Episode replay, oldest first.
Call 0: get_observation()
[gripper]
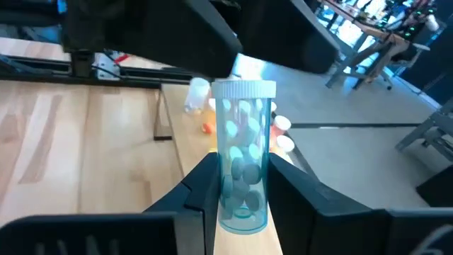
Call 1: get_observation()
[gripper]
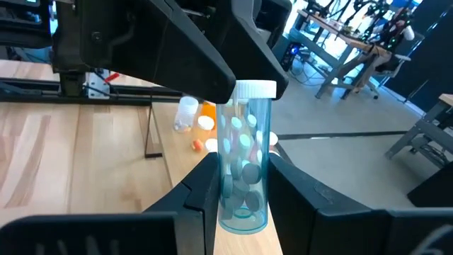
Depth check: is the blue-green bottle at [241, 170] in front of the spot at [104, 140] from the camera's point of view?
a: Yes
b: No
a
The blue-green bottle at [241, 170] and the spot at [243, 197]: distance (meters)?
0.01 metres
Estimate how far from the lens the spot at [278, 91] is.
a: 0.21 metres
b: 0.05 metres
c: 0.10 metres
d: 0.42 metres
c
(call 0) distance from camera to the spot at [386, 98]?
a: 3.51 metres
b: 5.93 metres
a
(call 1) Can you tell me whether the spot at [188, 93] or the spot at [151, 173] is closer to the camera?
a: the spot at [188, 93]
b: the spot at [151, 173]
a
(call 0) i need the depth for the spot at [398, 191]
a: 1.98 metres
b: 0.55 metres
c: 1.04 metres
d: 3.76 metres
a
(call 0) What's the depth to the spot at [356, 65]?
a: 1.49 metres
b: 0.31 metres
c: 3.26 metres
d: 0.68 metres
c
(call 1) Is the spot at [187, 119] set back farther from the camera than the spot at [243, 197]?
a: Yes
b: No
a
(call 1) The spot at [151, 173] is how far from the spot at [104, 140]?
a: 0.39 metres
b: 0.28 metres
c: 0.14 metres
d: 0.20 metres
c
